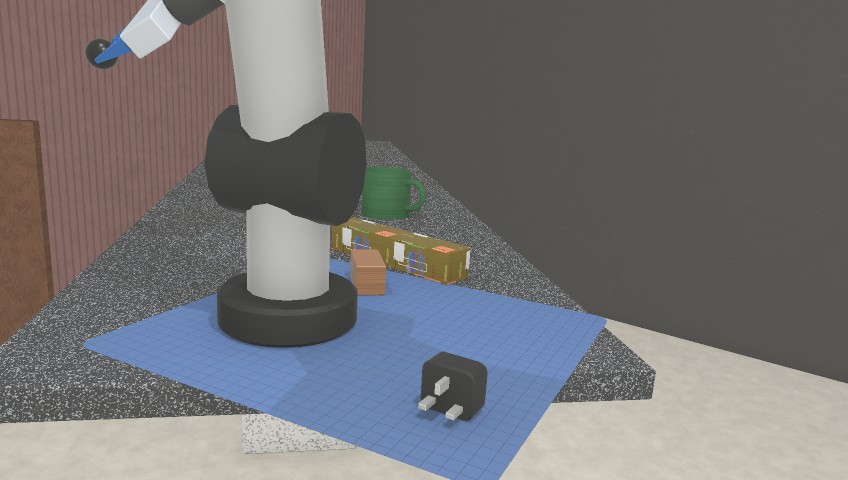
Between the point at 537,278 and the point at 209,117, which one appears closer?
the point at 537,278

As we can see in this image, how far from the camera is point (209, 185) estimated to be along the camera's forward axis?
0.557 m

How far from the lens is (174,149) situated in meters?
3.081

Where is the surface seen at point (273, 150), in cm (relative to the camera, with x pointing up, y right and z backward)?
(7.4, -12.4, -53.0)

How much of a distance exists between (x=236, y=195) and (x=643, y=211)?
2869 mm

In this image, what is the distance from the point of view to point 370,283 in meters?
0.698

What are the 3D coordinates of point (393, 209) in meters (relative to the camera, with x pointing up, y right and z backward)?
(0.051, -0.051, -1.070)

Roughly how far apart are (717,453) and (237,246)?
1924 mm

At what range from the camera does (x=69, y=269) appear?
278.5 cm

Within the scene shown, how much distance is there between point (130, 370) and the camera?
0.502 meters

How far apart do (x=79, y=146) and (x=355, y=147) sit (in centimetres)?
257.1

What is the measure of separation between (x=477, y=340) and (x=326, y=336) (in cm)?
14.0

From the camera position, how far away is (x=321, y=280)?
1.929 feet

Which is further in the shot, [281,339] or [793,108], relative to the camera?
[793,108]

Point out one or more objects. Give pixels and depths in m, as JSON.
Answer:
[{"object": "block", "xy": [368, 272], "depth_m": 0.694}, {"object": "ball", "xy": [96, 51], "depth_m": 0.830}]

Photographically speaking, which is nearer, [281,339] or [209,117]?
[281,339]

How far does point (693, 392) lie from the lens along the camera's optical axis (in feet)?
8.474

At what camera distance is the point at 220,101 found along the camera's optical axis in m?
3.236
